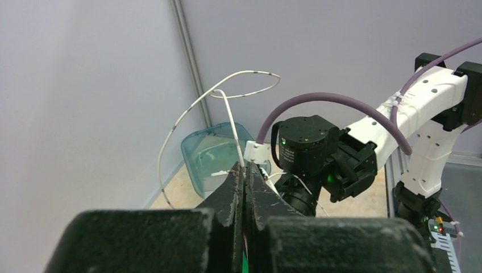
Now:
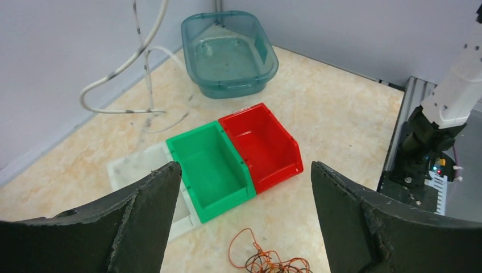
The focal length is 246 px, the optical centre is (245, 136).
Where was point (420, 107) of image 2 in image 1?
[401, 182]
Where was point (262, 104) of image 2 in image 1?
hidden
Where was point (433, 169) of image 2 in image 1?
[434, 228]
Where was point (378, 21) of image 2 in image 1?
[342, 109]
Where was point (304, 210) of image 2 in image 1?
out of view
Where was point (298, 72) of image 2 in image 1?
hidden
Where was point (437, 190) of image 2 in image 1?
[446, 251]
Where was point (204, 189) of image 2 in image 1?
out of view
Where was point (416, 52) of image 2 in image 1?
hidden
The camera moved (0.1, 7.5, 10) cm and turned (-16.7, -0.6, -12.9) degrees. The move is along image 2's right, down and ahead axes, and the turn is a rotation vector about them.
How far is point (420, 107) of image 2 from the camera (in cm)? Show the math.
In image 1: (401, 182)
Lens distortion: small
Corrected for the turn = (401, 182) rotated by (16.7, 0.6, 12.9) degrees = (394, 143)
Parallax in y = 143 - 107 = 36 px
Pixels from centre = 143 - 136 = 7 px
Depth = (focal length * move down - pixels from centre * move ahead) / parallax = (246 * 7.5 - 7 * 10) / 36 = (1845 - 70) / 36 = 1775 / 36 = 49.3 cm
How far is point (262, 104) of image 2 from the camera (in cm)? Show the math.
In image 1: hidden, so can't triangulate
Depth: about 58.1 cm
